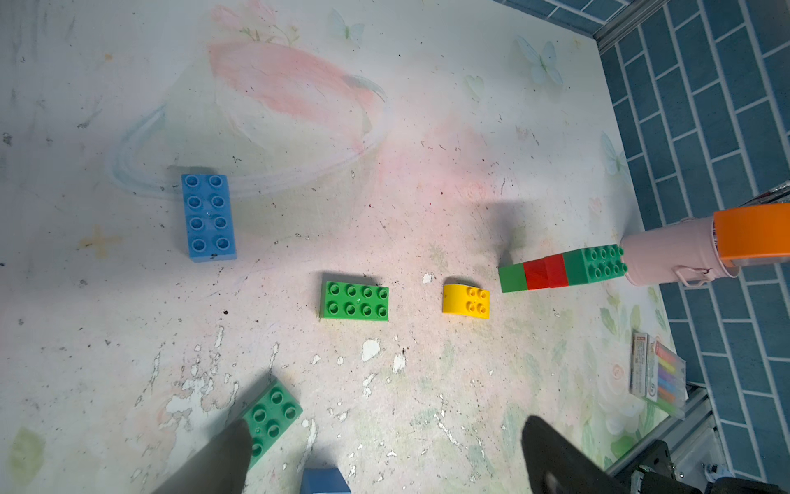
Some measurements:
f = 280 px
### What distance separates the green brick near (x=360, y=302) from the camera (centimeters)?
26.0

### Before I go further, how long is the green brick near (x=360, y=302) (centimeters)?
6.2

### What's the biggest dimension of the blue square brick near (x=207, y=194) (centimeters)?
6.5

